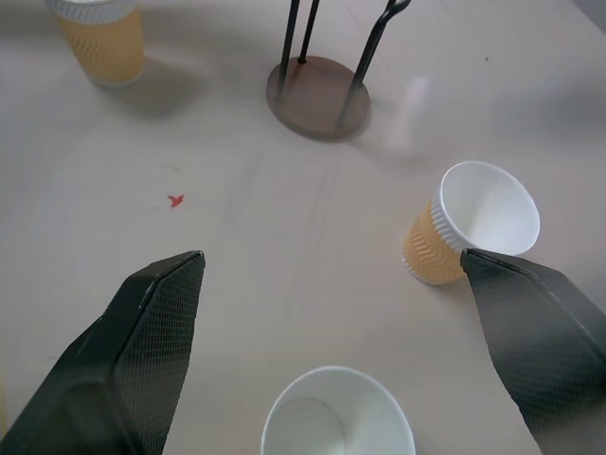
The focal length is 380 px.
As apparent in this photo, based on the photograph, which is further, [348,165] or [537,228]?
[348,165]

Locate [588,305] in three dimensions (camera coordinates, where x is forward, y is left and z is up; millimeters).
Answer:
(67, -53, -14)

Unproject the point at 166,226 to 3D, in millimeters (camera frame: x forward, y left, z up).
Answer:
(283, 100, 1)

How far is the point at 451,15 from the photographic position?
1.579 ft

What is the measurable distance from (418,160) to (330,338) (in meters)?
0.197

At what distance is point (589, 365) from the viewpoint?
6.1 centimetres

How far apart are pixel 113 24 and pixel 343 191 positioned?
0.231 m

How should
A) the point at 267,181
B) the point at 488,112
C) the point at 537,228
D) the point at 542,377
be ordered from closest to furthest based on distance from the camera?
the point at 542,377, the point at 537,228, the point at 267,181, the point at 488,112

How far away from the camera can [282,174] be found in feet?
1.074

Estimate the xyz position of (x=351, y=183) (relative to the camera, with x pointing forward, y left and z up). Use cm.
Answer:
(33.7, -4.9, 4.0)

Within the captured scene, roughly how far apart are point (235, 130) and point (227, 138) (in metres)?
0.012

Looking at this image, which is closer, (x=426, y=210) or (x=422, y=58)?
(x=426, y=210)

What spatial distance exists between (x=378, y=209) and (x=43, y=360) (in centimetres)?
26.9

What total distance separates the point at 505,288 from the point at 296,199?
0.243m

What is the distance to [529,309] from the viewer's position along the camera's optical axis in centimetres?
7.4

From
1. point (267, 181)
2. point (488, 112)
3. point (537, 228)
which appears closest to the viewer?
point (537, 228)

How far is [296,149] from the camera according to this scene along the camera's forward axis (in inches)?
13.50

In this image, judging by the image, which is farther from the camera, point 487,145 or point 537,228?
point 487,145

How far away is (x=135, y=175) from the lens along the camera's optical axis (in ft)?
0.975

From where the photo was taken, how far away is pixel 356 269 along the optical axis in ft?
0.988

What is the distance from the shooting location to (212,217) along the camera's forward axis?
0.295 m

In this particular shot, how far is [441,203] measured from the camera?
9.91 inches

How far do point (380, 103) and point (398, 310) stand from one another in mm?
216
